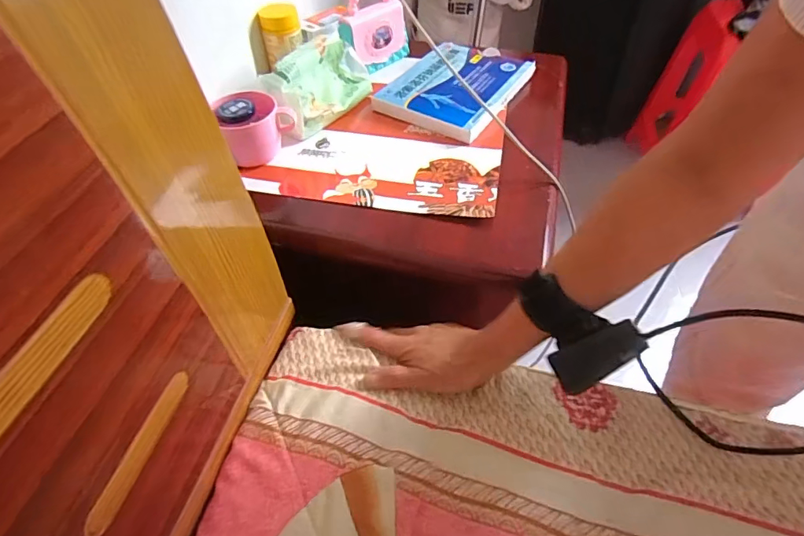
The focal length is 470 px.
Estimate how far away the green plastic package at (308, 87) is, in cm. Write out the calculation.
Endpoints: (283, 134), (369, 79)
Physical span ≈ 13.2 cm
Span in pixels = √((369 - 283)² + (134 - 79)²) = 102 px
Distance = focal length × physical span / span in pixels = 470 × 13.2 / 102 = 60.8 cm
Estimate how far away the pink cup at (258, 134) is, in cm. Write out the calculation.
Endpoints: (235, 92), (268, 164)
Physical span ≈ 9.4 cm
Span in pixels = √((268 - 235)² + (164 - 92)²) = 79 px
Distance = focal length × physical span / span in pixels = 470 × 9.4 / 79 = 55.9 cm
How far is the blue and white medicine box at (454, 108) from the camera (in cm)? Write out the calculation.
Endpoints: (372, 107), (535, 61)
Physical span ≈ 23.8 cm
Span in pixels = √((535 - 372)² + (107 - 61)²) = 169 px
Distance = focal length × physical span / span in pixels = 470 × 23.8 / 169 = 66.2 cm
